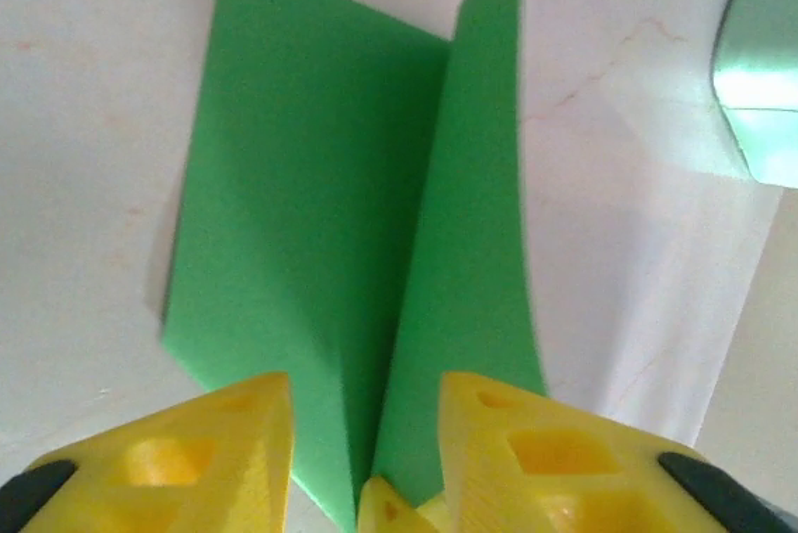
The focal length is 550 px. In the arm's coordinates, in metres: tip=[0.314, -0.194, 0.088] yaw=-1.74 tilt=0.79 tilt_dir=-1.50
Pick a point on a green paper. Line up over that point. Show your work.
Green paper: at (759, 55)
Where the gripper would land: (176, 280)
Error right in the image ≈ 0.382 m
Error up in the image ≈ 0.043 m
Image right, in the arm's axes = (cos(yaw), sin(yaw)) = (cos(-1.74), sin(-1.74)) = (-0.168, -0.986)
Image up, in the arm's axes = (-sin(yaw), cos(yaw)) = (0.986, -0.168)
Move = error right · image right + error up · image up = 0.382 · (-0.168, -0.986) + 0.043 · (0.986, -0.168) = (-0.022, -0.384) m
New position = tip + move = (0.314, -0.194) + (-0.022, -0.384) = (0.292, -0.578) m
Length of the move = √((-0.022)² + (-0.384)²) = 0.385 m
Already lined up (within 0.02 m)? 0.385 ≥ 0.02, so no
